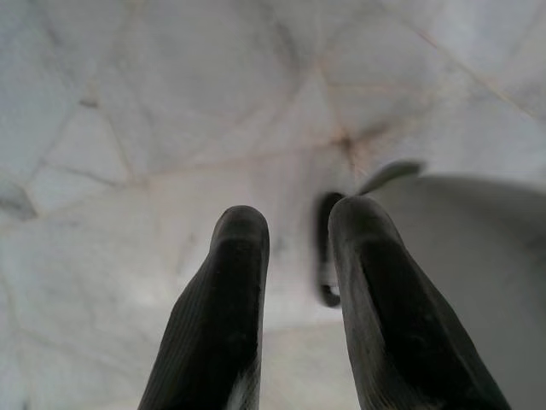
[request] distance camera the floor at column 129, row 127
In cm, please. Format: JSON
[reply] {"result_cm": 61.6}
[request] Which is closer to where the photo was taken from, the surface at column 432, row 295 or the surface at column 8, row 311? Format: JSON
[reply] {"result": "surface at column 432, row 295"}
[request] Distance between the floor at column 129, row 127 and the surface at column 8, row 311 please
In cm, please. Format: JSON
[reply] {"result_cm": 44.2}
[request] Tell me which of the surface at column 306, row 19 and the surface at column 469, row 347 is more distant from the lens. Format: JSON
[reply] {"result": "surface at column 306, row 19"}
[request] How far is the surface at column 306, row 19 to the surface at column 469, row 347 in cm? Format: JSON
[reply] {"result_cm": 62.8}
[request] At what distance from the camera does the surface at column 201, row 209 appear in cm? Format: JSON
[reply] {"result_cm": 62.1}
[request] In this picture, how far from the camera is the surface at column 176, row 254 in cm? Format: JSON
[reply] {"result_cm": 63.4}
